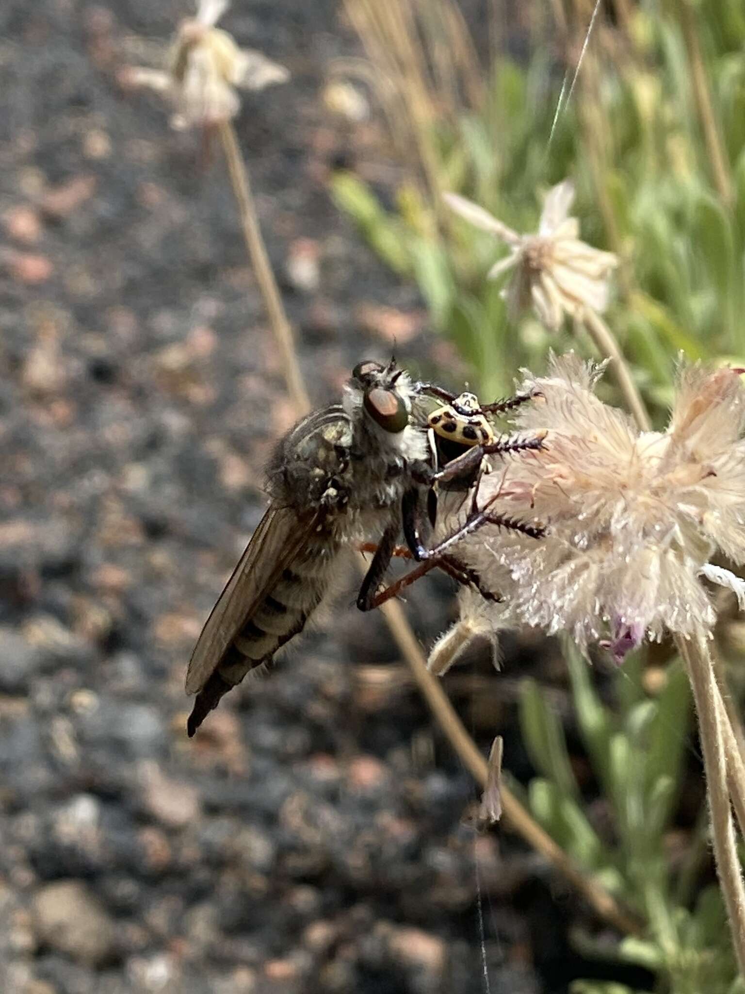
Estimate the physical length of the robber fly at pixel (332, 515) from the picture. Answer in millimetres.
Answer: 26
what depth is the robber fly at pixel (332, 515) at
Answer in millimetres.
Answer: 106
